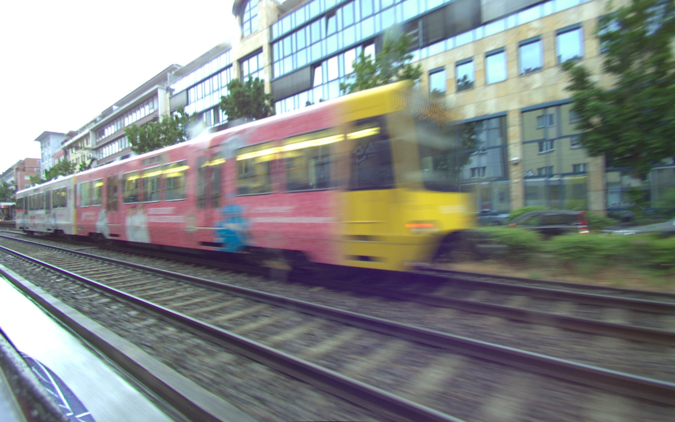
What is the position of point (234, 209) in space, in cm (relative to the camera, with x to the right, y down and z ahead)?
(-231, -2, 827)

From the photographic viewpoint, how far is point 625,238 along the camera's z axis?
6537mm

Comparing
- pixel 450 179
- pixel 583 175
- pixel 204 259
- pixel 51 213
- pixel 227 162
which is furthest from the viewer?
pixel 51 213

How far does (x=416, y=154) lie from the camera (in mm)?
5225

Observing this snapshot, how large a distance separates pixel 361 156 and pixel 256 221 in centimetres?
314

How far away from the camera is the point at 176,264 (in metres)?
10.1

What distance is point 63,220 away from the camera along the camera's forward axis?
736 inches

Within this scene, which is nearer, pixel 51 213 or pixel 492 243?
pixel 492 243

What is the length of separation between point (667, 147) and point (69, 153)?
94.3 metres

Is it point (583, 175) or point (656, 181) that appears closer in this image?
point (656, 181)

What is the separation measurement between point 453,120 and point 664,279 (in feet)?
14.8

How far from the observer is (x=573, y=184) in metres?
16.5

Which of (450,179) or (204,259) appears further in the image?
(204,259)

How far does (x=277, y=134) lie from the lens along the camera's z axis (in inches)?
288

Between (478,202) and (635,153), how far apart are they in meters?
11.9

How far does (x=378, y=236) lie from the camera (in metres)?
5.66

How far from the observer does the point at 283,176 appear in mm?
10787

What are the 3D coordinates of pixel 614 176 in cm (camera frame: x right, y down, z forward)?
(1258, -143, 1563)

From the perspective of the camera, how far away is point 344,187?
239 inches

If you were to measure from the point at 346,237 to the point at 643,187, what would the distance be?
12520 mm

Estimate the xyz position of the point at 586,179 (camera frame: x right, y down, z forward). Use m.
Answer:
(11.76, -1.36, 16.20)

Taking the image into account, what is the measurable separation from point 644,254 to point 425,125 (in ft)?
15.8

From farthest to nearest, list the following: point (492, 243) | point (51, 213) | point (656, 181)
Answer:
point (51, 213), point (656, 181), point (492, 243)
